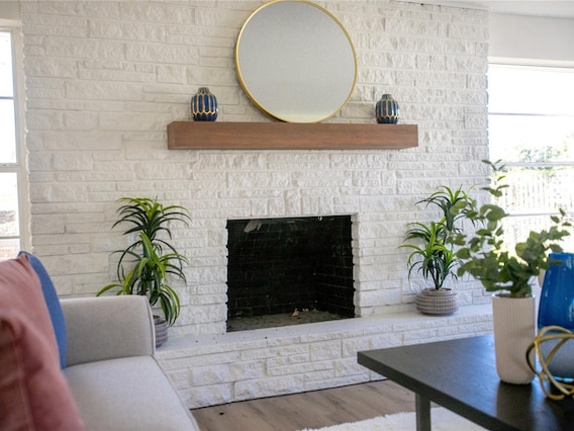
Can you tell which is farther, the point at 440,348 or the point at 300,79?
the point at 300,79

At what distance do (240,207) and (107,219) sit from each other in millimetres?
741

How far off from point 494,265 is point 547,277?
15 cm

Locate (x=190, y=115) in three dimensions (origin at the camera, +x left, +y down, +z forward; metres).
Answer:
(0.54, -0.56, 3.45)

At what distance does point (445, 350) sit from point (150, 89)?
2126mm

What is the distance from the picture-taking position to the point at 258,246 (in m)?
3.93

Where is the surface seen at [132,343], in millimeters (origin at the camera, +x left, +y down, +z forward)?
(557, 462, 2223)

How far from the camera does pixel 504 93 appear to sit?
4.62m

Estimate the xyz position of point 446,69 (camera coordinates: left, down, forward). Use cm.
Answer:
(-106, -97, 411)

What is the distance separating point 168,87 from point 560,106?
122 inches

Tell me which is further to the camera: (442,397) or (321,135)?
(321,135)

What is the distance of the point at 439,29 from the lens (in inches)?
161

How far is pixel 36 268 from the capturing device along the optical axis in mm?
2006

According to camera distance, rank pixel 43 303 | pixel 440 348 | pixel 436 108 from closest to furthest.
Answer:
pixel 43 303
pixel 440 348
pixel 436 108

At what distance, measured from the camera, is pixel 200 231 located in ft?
11.4

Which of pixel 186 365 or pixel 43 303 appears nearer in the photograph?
pixel 43 303

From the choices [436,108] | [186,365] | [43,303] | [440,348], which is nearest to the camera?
[43,303]

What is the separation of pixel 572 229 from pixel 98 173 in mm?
3654

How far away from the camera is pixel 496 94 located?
4.60 meters

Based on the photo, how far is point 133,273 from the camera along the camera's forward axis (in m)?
3.09

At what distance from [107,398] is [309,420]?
1.52m

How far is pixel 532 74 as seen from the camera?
4.70 metres

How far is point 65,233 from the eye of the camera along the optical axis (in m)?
3.22
